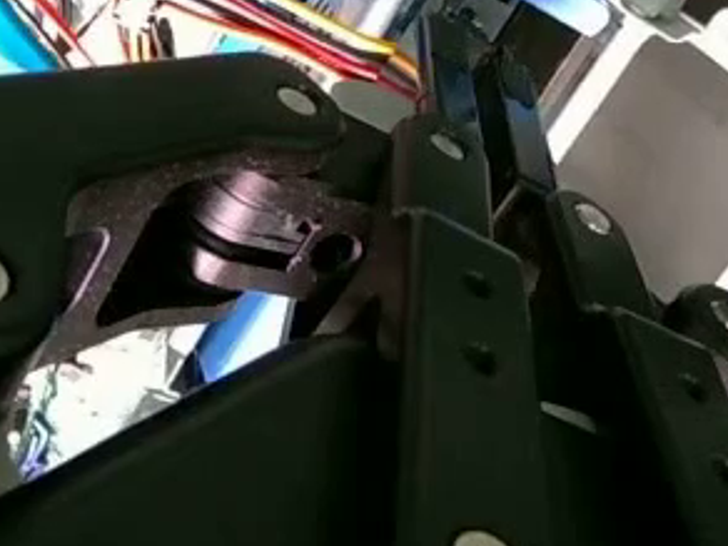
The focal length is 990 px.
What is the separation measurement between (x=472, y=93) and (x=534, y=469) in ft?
0.26

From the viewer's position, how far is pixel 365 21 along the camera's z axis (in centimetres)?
16.5

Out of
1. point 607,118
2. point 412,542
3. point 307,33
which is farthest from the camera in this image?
point 607,118

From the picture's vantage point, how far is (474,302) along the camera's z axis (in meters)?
0.09

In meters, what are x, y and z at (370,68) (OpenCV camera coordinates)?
(0.001, -0.033, 0.156)

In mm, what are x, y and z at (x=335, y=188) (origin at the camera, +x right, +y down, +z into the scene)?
(-3, -10, 115)

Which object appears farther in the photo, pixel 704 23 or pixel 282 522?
pixel 704 23

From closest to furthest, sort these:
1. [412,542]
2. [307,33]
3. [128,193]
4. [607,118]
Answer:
1. [412,542]
2. [128,193]
3. [307,33]
4. [607,118]

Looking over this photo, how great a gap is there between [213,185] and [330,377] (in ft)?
0.10

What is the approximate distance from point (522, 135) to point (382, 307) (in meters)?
0.06

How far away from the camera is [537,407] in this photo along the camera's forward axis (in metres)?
0.08

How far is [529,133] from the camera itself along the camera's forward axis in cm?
14.3

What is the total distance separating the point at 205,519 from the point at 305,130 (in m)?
0.05

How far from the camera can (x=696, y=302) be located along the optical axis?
12.4 cm

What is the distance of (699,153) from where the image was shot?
0.748 ft

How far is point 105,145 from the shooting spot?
0.292 feet

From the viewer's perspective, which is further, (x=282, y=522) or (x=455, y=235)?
(x=455, y=235)

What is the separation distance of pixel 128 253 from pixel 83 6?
200 mm

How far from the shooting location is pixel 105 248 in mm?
96

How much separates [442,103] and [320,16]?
0.100 feet

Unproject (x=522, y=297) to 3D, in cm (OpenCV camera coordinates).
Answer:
(1.5, 0.2, 9.7)

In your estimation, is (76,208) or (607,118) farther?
(607,118)

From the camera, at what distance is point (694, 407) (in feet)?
0.31
